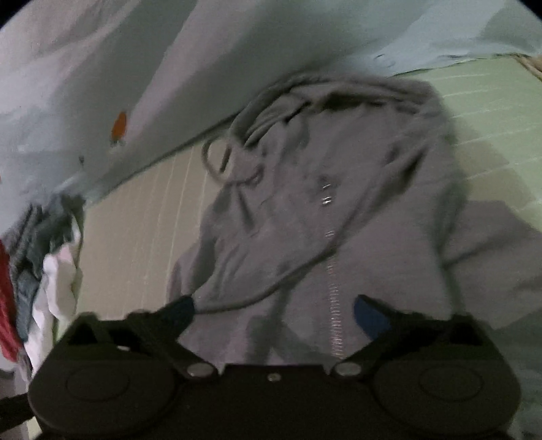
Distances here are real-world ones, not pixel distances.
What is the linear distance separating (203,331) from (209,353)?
18mm

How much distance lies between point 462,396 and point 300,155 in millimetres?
247

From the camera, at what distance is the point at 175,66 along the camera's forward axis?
256mm

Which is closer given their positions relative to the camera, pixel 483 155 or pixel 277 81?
pixel 483 155

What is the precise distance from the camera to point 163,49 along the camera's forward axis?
0.768ft

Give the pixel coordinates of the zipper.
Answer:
(333, 304)

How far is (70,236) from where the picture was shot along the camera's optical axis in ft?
1.341

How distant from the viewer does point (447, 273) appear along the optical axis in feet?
0.416

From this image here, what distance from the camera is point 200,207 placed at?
0.285 meters

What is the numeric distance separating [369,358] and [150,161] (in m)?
0.455

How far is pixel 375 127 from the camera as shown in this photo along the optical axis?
0.756 feet

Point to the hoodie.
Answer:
(338, 219)

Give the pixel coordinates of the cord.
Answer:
(253, 298)

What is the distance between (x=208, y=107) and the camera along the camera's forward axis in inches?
12.74

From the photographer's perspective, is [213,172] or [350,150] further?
[213,172]

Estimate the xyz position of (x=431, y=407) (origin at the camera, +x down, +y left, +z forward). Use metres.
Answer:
(0.037, -0.033, 0.037)

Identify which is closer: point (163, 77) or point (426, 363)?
point (426, 363)

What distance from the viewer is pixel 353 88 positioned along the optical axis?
248mm

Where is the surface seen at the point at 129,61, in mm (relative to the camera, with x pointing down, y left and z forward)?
(-234, 197, 234)

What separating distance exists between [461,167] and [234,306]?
0.230m
